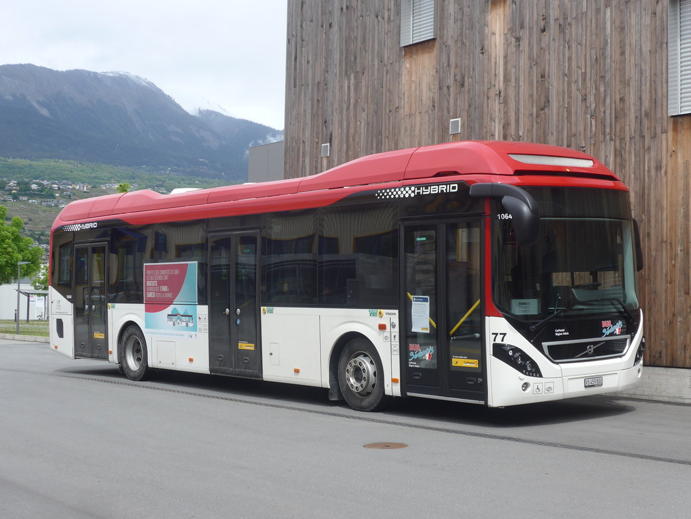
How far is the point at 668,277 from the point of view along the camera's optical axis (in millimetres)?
13070

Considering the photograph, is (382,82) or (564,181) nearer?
(564,181)

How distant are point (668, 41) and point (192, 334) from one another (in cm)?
889

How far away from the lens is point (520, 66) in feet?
50.5

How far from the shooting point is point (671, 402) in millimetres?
12625

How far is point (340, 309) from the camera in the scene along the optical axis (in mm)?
11641

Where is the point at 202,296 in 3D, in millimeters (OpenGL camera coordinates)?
(-2346, -609, -14203)

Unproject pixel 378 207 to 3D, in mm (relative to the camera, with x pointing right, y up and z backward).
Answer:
(427, 665, -11172)

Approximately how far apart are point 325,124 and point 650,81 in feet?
27.1

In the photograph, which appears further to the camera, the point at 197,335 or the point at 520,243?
the point at 197,335

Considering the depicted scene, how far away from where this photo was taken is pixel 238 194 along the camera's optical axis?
13633 mm

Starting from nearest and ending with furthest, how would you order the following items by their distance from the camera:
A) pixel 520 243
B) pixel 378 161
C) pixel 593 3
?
pixel 520 243 < pixel 378 161 < pixel 593 3

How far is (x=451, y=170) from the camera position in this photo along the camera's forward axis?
1039 cm

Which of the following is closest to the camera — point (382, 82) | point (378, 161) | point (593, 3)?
point (378, 161)

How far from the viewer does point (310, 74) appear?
20.3 meters

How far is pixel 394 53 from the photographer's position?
18172 mm

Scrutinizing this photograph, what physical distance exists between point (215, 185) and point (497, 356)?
8.57 meters

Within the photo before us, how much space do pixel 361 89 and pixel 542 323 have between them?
34.0 ft

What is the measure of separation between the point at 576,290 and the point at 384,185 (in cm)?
277

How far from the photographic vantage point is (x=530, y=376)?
9.66m

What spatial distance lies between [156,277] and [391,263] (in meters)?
5.85

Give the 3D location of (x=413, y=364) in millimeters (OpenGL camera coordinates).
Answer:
(832, -1282, -10570)

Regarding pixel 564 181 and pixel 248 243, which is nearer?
pixel 564 181
